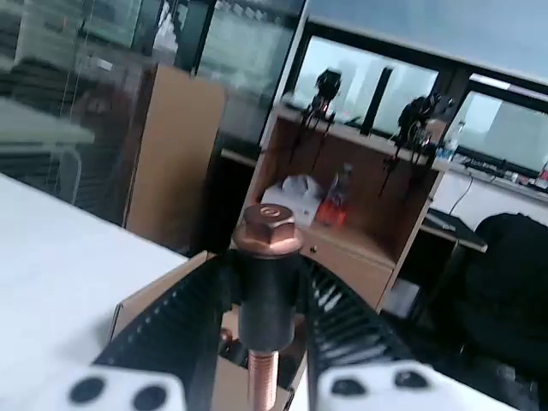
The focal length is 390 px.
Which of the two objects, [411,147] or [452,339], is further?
[452,339]

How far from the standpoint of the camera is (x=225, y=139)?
1867 mm

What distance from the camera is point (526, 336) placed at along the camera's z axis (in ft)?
5.316

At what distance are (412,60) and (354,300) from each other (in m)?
2.037

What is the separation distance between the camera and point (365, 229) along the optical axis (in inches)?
56.88

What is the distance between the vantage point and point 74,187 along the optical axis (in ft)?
3.825

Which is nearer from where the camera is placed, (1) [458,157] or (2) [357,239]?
(2) [357,239]

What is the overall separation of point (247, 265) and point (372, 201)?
1.334 metres

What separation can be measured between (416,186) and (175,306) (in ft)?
4.182

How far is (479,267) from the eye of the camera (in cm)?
172.0

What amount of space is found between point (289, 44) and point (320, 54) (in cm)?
19.3

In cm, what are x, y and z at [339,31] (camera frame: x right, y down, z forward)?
(29.1, -88.6, 196.5)

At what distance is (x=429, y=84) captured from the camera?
6.233 feet

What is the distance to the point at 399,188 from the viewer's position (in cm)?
136.7

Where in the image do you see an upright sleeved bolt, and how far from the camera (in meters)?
(266, 288), 0.125 meters

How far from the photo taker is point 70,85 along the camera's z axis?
103.7 centimetres

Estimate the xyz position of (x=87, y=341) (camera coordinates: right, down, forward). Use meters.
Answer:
(-0.166, 0.115, 0.330)

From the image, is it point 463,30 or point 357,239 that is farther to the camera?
point 463,30
